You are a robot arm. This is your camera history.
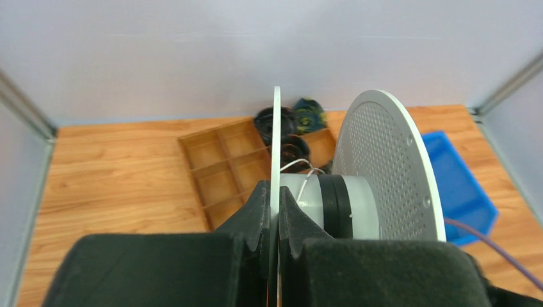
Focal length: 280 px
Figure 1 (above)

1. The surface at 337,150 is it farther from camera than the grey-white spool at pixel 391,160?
Yes
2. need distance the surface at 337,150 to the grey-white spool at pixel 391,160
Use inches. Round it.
~4 inches
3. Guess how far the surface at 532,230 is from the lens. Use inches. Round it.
~26 inches
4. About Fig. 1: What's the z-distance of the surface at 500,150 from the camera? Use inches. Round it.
~33 inches
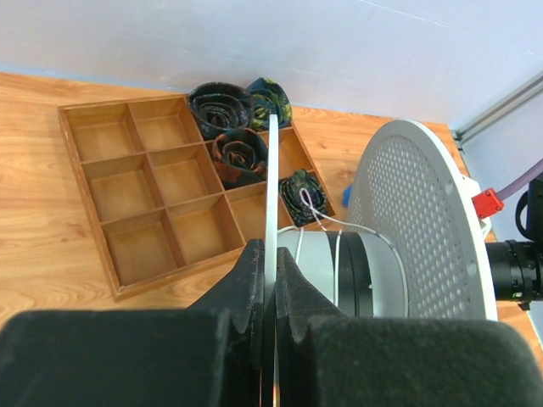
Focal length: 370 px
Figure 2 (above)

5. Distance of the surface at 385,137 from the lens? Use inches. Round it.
~7 inches
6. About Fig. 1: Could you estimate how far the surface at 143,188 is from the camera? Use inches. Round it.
~23 inches
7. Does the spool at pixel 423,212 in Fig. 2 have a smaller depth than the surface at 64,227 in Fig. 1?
Yes
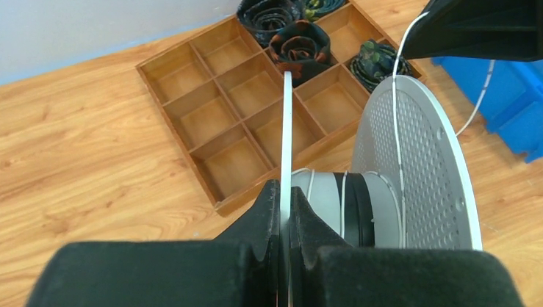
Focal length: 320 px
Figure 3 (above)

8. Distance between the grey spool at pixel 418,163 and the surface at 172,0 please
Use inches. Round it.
~20 inches
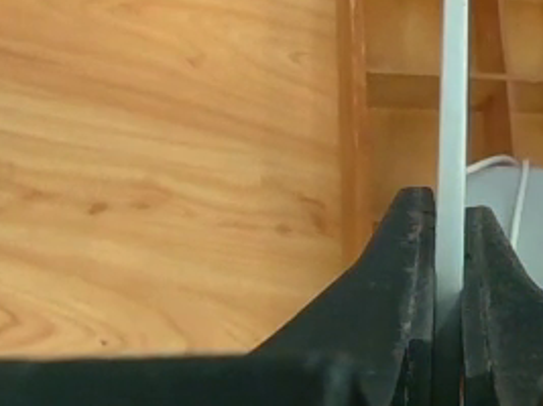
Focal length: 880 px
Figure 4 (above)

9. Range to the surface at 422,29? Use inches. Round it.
~21 inches
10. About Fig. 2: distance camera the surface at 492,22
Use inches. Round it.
~24 inches
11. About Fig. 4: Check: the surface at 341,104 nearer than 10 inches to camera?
No
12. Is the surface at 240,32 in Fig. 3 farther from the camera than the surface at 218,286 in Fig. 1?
Yes
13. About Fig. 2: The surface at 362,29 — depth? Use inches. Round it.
~23 inches
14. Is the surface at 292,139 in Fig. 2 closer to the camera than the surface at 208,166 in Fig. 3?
No
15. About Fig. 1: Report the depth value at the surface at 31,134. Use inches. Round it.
~23 inches
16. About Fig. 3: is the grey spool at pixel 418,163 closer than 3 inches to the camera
No
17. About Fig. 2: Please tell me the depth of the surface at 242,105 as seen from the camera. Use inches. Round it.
~23 inches
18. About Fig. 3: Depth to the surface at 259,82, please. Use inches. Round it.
~20 inches
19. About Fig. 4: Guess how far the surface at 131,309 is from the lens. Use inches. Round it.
~19 inches
